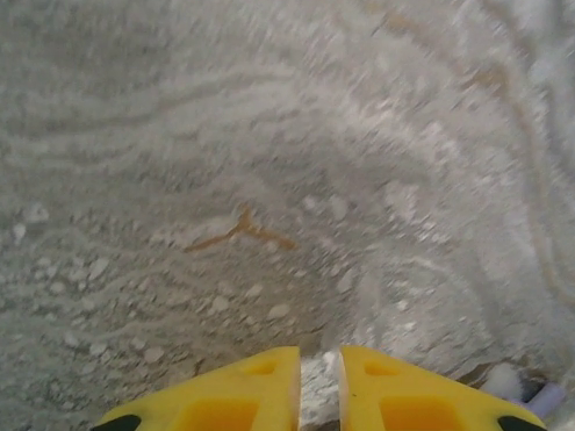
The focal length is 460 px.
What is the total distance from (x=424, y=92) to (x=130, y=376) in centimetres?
7.9

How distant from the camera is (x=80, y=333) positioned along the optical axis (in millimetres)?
78

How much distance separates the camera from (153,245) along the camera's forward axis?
0.258 ft

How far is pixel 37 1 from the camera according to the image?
0.06 meters

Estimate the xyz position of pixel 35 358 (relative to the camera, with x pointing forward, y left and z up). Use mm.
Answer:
(76, 41, -23)

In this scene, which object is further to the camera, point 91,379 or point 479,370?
point 479,370

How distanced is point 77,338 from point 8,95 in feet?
0.13

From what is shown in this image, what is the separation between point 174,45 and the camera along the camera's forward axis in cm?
7.0

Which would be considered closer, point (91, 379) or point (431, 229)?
point (91, 379)

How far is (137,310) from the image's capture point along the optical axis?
81 mm

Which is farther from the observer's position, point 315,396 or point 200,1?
point 315,396

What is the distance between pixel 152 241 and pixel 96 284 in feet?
0.04

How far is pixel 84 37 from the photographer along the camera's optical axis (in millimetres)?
66

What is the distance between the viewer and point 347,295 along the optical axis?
0.325 feet

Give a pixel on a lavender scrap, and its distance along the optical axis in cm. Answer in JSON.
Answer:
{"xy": [541, 393], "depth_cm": 14.0}

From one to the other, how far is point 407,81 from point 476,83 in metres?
0.02

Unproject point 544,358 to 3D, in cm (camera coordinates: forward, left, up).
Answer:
(13.9, -8.0, -4.5)

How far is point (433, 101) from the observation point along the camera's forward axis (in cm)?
9.3
